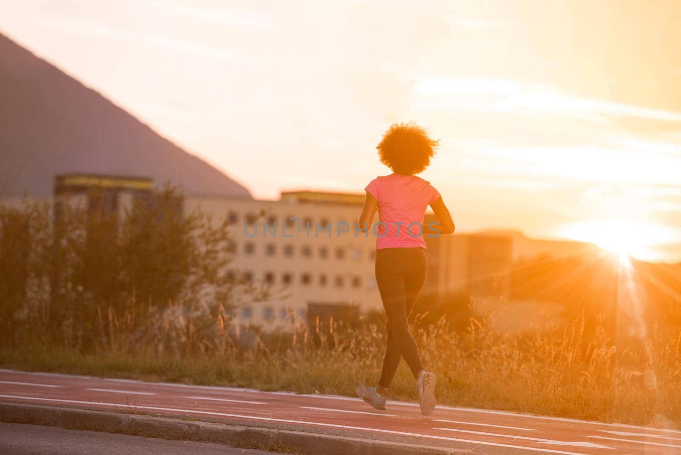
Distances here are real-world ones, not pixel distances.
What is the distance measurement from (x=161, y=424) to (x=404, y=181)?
2775 mm

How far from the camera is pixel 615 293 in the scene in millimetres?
31016

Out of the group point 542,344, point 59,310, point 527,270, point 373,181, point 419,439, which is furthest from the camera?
point 527,270

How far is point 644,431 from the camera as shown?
297 inches

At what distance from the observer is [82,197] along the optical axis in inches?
667

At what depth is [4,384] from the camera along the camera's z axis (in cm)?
1006

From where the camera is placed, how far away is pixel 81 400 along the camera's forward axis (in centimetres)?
842

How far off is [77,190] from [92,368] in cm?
633

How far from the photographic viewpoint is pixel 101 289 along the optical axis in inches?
643

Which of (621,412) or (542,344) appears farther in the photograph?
(542,344)

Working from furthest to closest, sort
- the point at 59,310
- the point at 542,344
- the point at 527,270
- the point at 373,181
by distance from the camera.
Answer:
1. the point at 527,270
2. the point at 59,310
3. the point at 542,344
4. the point at 373,181

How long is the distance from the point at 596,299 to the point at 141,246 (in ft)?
70.7

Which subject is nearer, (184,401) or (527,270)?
(184,401)

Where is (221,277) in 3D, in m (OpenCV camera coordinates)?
(-2.23, 0.94, 17.45)

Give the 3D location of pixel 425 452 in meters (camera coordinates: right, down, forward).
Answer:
(0.51, 1.34, 5.58)

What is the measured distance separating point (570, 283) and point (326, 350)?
127 ft

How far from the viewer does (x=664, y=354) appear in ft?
32.9

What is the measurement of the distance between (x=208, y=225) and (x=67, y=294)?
2828mm

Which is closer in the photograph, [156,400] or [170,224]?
[156,400]

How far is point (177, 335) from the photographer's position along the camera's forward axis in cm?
1527

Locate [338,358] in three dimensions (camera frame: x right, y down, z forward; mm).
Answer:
(-23, 1579, 11250)

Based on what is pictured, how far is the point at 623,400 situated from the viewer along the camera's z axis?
28.1 feet

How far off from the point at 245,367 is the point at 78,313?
5954 mm
